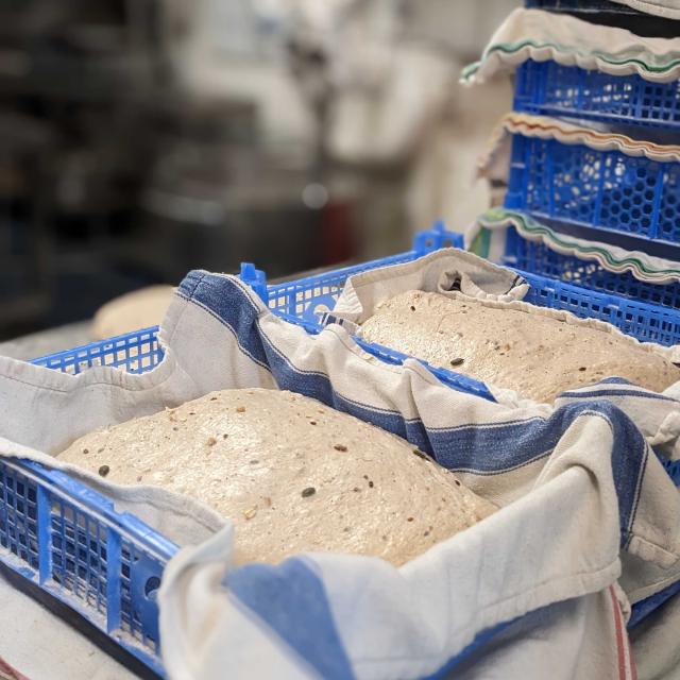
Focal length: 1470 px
Estimate depth: the proving dough in cloth at pixel (288,475). Use a full sentence.
The distance from the camera to the proving dough in cloth at pixel (288,475) is 101.1 cm.
What's the depth to the spot at (576,4)? Use a full sentence.
The range from the camera to the spot at (576,4) is 137.0 cm.
Can you tell how far the spot at (514,578) is from the camera? Use a full sentence.
From the viewpoint of this photo, the spot at (514,578) is 88.5 cm away.
